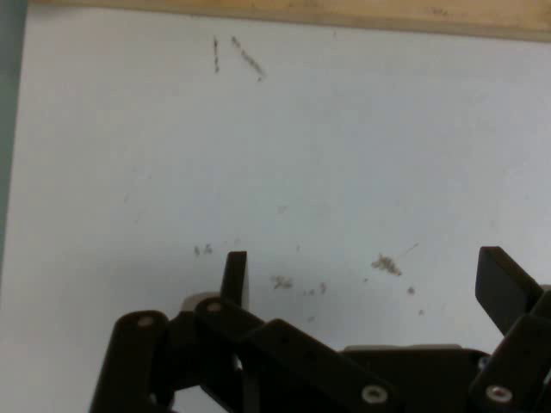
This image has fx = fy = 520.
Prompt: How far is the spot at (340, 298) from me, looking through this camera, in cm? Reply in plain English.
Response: Close to 34.9 cm.

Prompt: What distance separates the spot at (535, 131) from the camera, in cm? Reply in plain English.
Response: It's about 34.3 cm away.

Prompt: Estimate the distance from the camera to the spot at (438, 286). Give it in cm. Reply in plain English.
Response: 34.1 cm or so.

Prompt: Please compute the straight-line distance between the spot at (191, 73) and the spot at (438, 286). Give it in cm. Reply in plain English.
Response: I get 22.6 cm.

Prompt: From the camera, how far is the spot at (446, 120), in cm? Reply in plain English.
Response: 35.3 cm, roughly.

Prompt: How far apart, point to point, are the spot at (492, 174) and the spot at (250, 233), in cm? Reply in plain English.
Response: Looks like 16.5 cm.

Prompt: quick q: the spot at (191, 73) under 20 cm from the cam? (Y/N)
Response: N

